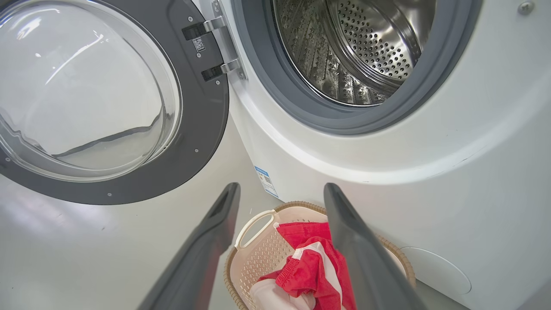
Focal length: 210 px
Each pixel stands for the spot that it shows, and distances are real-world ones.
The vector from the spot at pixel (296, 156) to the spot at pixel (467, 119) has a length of 28.0 centimeters.
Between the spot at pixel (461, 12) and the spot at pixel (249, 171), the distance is 77.1 centimeters.
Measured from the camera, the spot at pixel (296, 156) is 43.6 centimeters away.
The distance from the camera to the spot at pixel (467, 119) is 19.7 centimeters.
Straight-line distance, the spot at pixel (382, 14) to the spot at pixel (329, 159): 37.0 centimeters.
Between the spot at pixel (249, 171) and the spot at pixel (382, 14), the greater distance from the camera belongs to the spot at pixel (249, 171).
